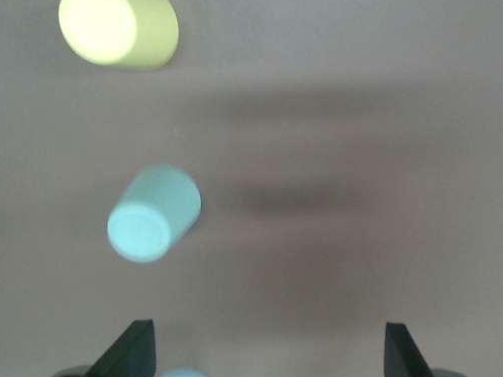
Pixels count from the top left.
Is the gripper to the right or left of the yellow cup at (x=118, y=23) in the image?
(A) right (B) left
A
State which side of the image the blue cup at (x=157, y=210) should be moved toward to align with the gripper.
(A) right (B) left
A
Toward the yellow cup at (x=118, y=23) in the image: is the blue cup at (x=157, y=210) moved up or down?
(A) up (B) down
A
